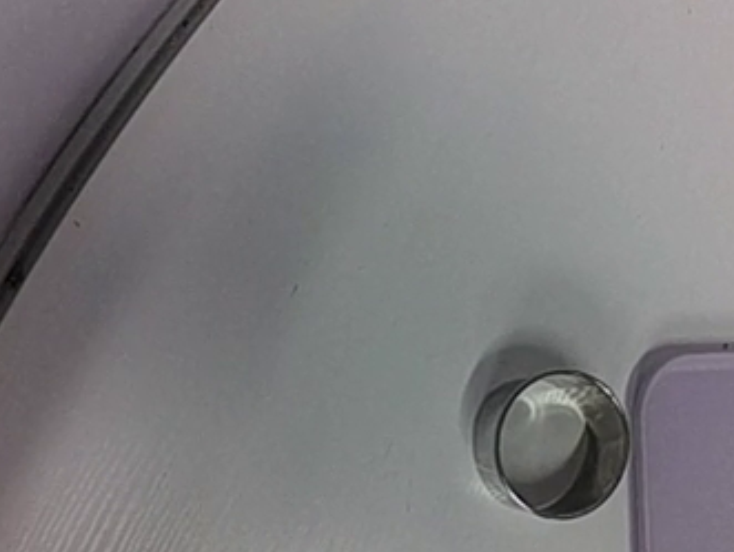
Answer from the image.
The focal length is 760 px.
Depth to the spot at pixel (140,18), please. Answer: 13.9 inches
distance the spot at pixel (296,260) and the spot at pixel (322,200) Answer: 1.3 inches
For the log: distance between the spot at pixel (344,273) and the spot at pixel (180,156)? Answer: 3.8 inches
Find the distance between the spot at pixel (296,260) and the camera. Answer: 14.0 inches
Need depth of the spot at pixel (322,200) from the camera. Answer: 14.3 inches
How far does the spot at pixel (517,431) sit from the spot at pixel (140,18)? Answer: 11.0 inches
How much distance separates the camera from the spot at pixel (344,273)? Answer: 14.2 inches
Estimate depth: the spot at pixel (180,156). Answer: 13.8 inches
